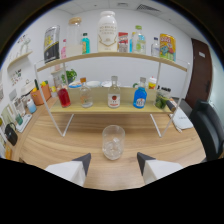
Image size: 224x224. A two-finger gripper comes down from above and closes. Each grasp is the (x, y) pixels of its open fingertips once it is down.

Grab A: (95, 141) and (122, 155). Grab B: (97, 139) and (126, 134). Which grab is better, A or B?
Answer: B

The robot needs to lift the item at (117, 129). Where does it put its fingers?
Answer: [[99, 139], [127, 139]]

